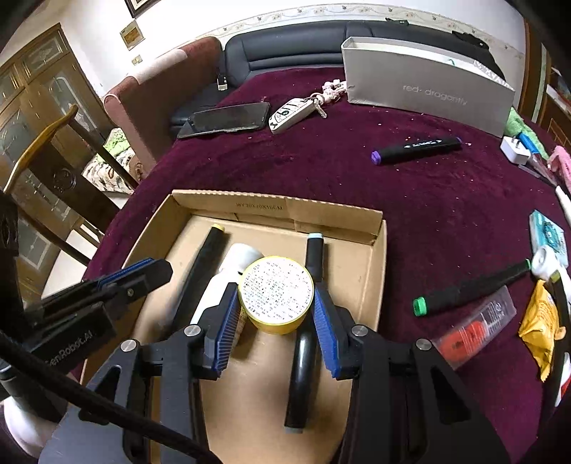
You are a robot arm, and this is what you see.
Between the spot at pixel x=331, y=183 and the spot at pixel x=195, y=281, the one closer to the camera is the spot at pixel x=195, y=281.
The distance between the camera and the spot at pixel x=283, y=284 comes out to 11.2 centimeters.
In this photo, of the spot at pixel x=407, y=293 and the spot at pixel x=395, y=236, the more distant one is the spot at pixel x=395, y=236.
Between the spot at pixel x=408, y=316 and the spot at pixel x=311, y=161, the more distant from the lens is the spot at pixel x=311, y=161.
